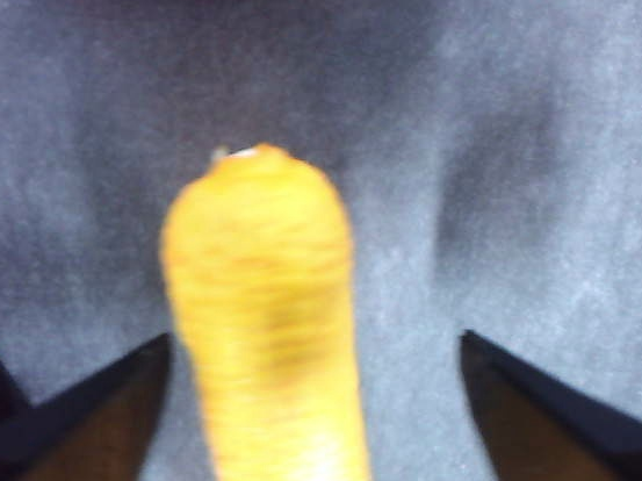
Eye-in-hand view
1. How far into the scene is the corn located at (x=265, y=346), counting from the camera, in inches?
About 4.6in
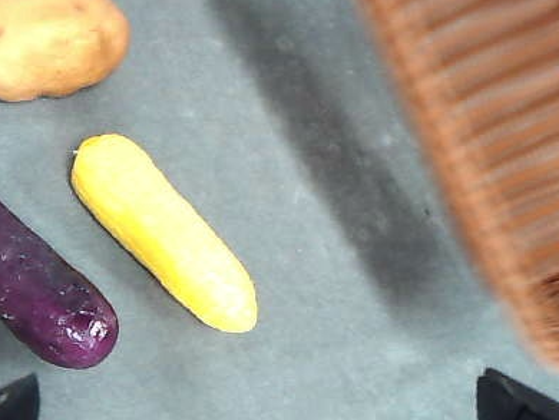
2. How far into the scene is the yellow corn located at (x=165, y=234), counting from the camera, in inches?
About 13.3in
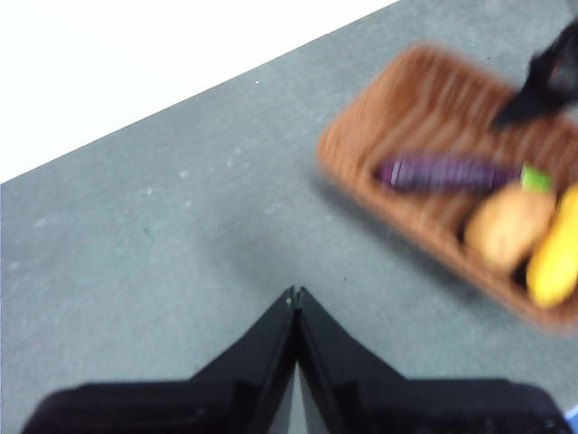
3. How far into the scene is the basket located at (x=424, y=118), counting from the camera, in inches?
About 22.6in
